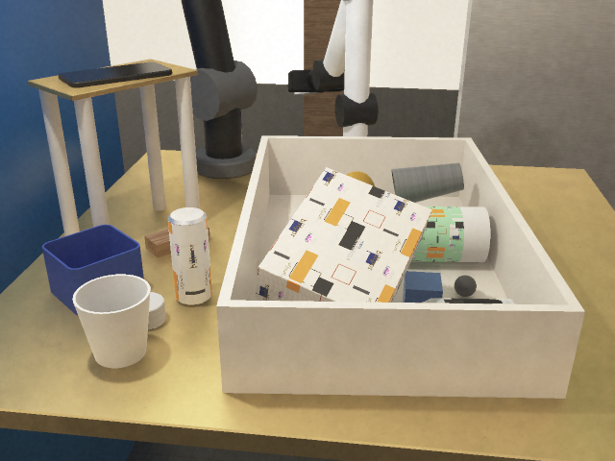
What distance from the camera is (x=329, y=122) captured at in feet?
11.35

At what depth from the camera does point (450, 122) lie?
4.45 metres

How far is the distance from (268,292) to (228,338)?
9.4cm

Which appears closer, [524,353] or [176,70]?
[524,353]

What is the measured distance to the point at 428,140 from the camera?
4.045 ft

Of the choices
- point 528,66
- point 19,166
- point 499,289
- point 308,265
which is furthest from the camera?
point 528,66

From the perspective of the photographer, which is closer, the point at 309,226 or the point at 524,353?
the point at 524,353

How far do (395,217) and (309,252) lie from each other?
0.438 feet

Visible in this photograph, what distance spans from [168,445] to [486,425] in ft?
4.08

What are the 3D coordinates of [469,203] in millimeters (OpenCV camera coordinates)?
(297, -50, 1192)

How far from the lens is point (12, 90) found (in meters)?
1.09

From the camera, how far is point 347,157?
1.25 m

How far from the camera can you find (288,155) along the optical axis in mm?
1251

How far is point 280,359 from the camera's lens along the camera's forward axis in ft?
2.43

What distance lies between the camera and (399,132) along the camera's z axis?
4256 millimetres

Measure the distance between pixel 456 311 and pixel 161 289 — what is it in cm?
46.2

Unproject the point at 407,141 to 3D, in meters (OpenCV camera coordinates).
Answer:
(0.191, -0.169, 1.235)
